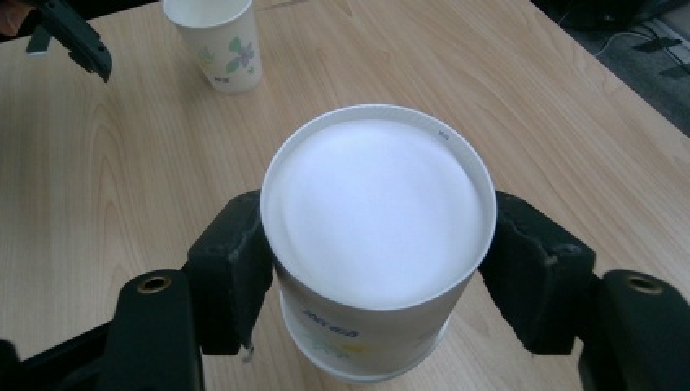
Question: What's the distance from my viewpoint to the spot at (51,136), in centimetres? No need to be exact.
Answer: Around 32 cm.

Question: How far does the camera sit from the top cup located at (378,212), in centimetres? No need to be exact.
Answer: 8 cm or so.

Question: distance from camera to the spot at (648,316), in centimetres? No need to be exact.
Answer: 6 cm from the camera.

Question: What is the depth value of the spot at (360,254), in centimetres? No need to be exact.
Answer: I'd say 8 cm.

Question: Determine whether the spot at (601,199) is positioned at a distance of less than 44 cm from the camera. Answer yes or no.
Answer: yes

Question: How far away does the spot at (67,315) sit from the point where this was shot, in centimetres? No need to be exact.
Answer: Its depth is about 25 cm.

